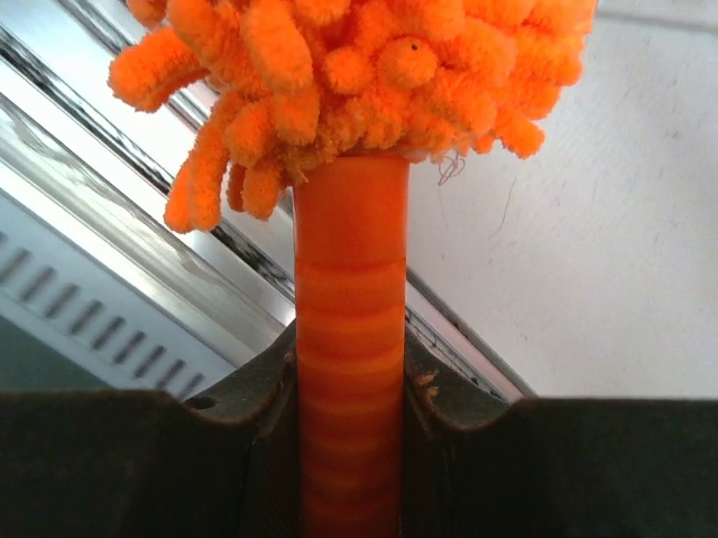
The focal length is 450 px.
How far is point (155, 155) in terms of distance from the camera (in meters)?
0.190

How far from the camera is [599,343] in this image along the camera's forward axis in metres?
0.291

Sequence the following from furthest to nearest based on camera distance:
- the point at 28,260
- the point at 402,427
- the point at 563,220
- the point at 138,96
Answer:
the point at 563,220 > the point at 28,260 > the point at 402,427 > the point at 138,96

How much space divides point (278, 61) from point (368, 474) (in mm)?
81

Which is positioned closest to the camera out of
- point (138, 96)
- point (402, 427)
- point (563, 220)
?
point (138, 96)

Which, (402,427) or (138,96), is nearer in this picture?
(138,96)

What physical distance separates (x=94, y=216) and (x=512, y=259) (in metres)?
0.214

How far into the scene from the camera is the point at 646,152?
0.918 feet

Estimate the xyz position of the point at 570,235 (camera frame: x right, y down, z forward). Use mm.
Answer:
(130, -23, 270)

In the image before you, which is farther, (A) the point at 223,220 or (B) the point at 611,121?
(B) the point at 611,121

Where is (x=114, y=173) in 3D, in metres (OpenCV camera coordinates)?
(-0.102, -0.042, 0.185)

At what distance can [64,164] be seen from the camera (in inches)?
6.98

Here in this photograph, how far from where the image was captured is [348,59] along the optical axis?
70 mm

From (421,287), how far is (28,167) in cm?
18.5

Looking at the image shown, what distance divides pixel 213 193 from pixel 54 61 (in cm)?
15.2

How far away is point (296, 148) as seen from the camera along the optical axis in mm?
77

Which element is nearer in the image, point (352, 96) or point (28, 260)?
point (352, 96)

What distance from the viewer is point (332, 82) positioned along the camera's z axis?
70 mm

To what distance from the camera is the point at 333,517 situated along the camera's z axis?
0.097 metres

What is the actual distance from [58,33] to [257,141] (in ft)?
0.524

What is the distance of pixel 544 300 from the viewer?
0.271m

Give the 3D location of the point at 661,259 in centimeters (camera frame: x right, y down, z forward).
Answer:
(20.5, -1.0, 29.8)
